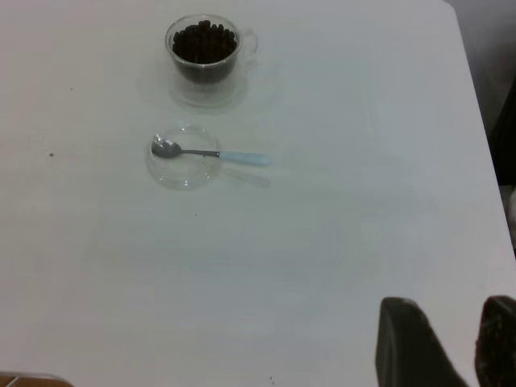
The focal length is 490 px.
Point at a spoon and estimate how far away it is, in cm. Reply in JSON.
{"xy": [164, 148], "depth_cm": 55.9}
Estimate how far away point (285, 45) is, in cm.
66.4
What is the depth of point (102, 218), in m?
0.52
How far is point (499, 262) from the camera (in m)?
0.50
